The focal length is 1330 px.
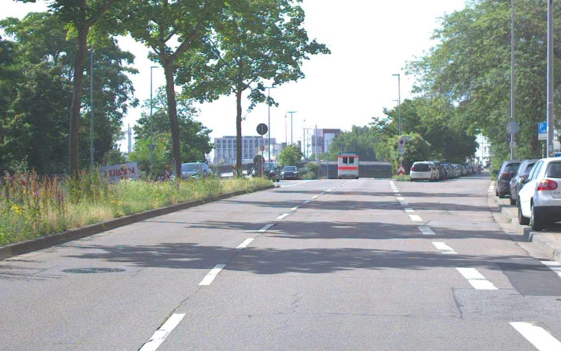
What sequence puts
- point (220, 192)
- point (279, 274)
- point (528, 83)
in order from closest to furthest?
point (279, 274) → point (220, 192) → point (528, 83)

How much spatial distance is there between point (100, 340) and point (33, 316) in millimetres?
1783

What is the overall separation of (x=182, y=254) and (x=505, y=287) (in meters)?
6.57

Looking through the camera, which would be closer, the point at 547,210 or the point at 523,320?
the point at 523,320

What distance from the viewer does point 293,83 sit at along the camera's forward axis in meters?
62.6

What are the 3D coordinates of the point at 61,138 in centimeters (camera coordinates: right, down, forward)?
(-1298, -216, 7929)

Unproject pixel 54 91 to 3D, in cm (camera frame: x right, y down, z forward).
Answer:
(-1352, -497, 8018)

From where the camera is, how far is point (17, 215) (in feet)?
71.8

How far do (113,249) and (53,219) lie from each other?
7.32 ft

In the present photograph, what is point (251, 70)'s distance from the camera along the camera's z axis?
197 ft

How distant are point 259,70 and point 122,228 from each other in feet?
110

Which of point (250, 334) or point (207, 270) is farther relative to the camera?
point (207, 270)

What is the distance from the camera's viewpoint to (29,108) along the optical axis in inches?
3102

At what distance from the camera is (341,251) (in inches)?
861

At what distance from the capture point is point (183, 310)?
1330 cm

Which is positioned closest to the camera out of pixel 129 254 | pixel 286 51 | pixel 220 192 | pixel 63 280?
pixel 63 280

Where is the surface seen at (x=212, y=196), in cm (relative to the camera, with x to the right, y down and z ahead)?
(-225, 71, 4418)

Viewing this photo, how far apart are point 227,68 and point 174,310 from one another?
159 ft

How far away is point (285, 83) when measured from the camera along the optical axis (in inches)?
2455

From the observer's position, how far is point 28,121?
7692cm

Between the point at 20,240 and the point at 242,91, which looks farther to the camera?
the point at 242,91

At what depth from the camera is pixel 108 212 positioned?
1108 inches

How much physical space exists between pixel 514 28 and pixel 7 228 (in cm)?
6015
